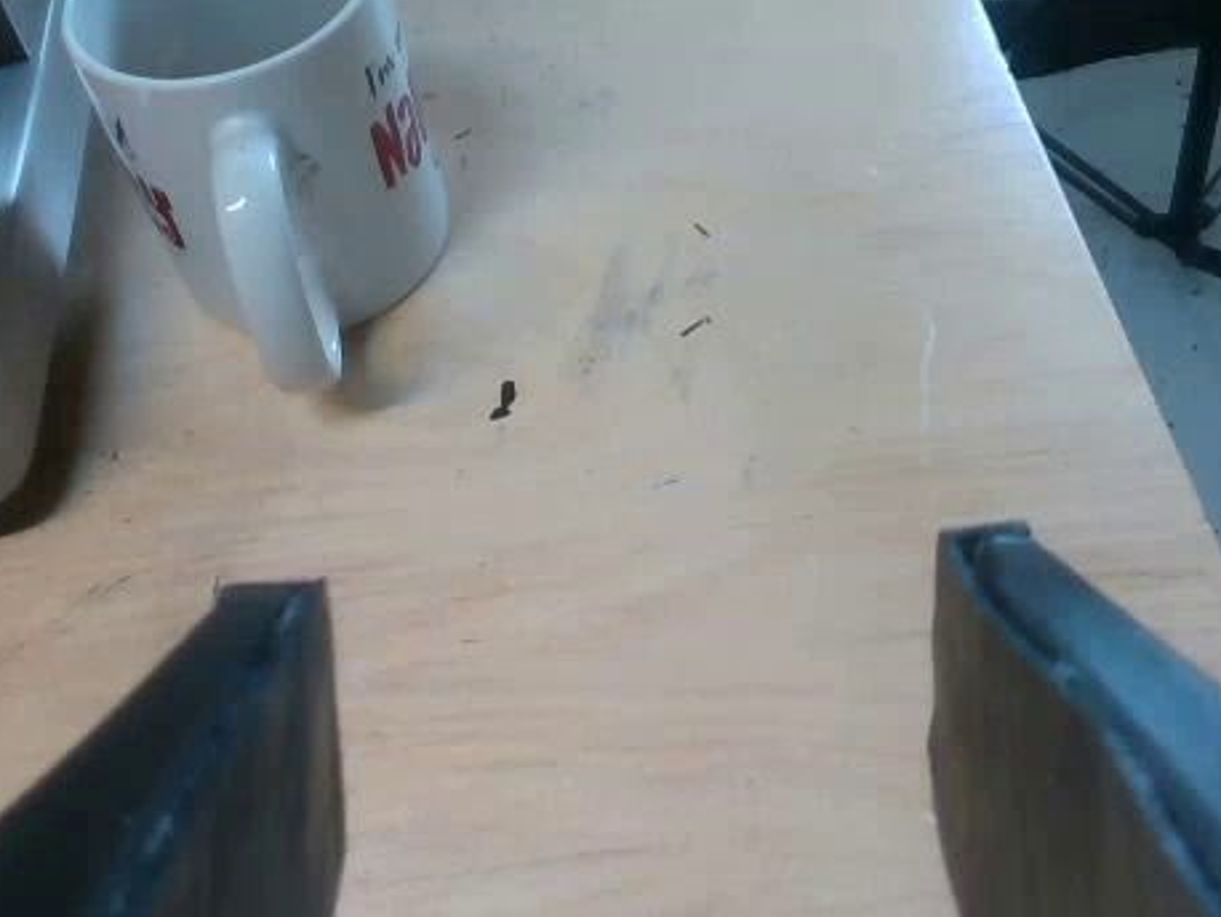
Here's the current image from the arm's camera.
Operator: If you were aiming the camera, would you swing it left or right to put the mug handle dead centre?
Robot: Left
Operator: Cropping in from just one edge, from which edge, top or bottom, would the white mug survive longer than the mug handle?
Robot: Bottom
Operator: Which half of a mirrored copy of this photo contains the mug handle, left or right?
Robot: Right
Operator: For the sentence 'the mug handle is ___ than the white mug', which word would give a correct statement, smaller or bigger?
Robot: Smaller
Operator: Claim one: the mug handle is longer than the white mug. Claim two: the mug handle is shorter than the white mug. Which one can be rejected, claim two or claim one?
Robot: Claim one
